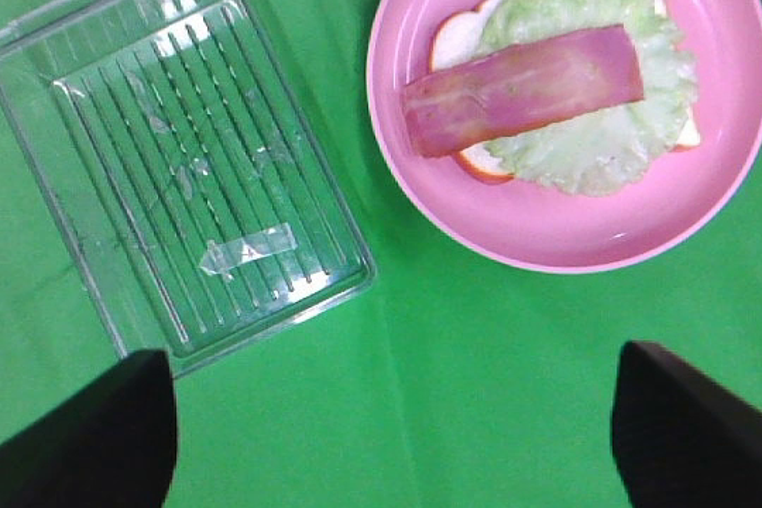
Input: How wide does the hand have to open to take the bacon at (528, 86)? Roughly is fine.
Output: The bacon at (528, 86): about 45mm.
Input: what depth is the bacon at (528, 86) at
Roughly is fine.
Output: Roughly 361mm.
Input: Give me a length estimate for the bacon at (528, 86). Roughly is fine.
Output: 122mm end to end.
